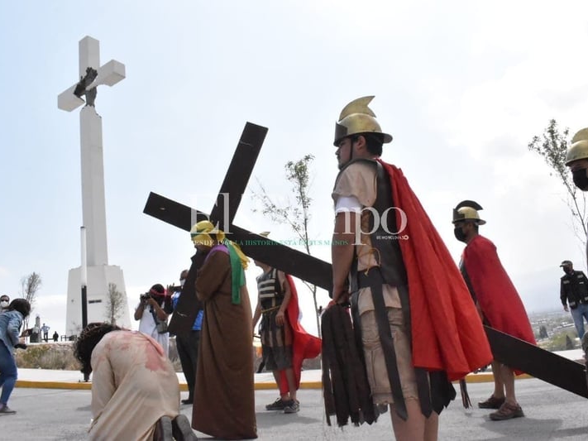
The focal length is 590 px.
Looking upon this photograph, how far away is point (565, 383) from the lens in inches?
155

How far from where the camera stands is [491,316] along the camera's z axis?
16.4 feet

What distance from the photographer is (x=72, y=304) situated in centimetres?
2762

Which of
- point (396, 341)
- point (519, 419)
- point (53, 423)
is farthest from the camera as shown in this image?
point (53, 423)

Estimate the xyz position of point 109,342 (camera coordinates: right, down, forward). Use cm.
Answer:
(-99, 66, 316)

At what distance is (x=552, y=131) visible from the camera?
15.8m

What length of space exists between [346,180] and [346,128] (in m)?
0.33

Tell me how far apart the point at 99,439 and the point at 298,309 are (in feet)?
12.1

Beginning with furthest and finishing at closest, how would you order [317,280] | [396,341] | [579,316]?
1. [579,316]
2. [317,280]
3. [396,341]

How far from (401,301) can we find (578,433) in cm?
230

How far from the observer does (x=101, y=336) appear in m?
3.38

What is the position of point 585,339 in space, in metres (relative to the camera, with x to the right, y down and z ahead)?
(1.94, 0.79, 3.89)

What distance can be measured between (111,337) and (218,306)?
6.11 feet

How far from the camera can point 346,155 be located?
10.4ft

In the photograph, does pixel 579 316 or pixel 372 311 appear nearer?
pixel 372 311

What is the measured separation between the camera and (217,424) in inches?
188

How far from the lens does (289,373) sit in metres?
6.28

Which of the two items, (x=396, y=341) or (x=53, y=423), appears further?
(x=53, y=423)

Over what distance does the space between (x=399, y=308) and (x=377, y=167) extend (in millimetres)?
729

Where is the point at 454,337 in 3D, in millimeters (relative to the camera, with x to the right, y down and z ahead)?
(731, 531, 2665)

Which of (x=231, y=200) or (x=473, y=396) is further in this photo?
(x=473, y=396)

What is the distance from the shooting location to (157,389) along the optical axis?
3.12 metres

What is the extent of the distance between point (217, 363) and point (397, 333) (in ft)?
8.32
